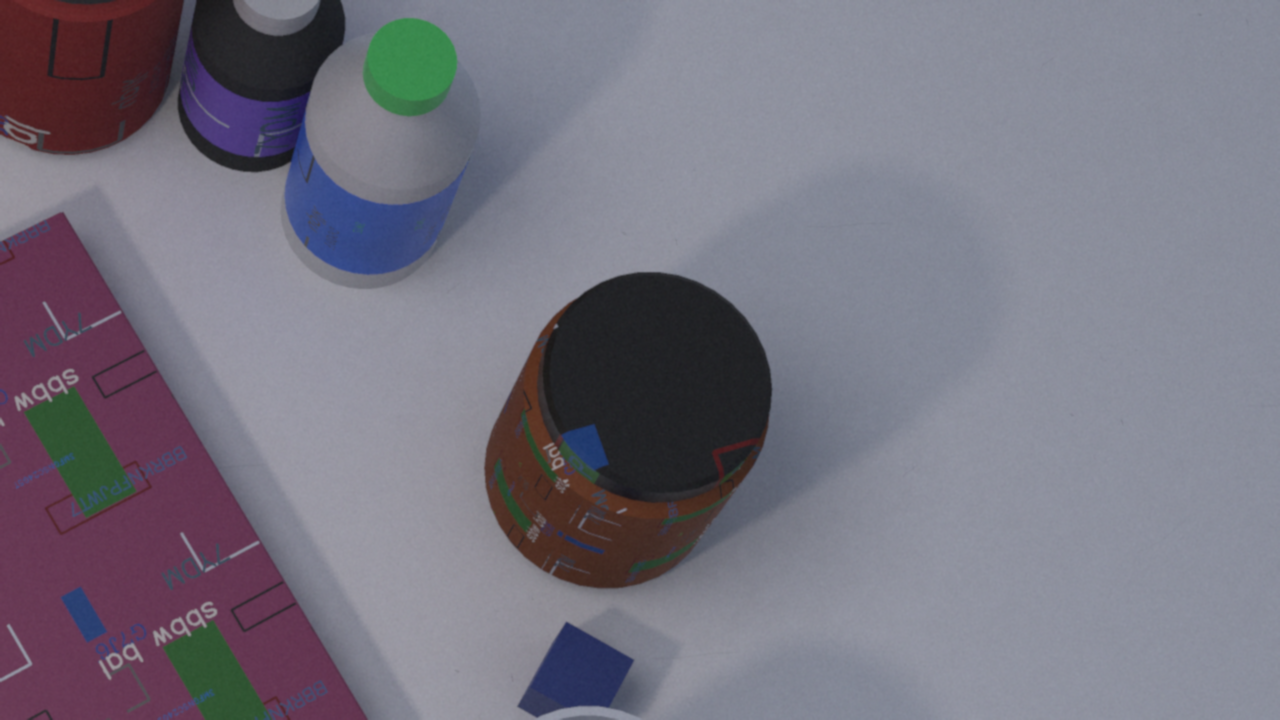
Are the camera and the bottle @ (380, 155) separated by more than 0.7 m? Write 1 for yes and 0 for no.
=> 1
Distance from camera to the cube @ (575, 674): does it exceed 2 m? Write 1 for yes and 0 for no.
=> 0
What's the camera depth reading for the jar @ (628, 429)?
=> 1.20 m from the camera.
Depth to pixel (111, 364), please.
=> 1.26 m.
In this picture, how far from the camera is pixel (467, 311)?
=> 1.32 m.
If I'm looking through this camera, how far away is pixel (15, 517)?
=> 1.23 m or so.
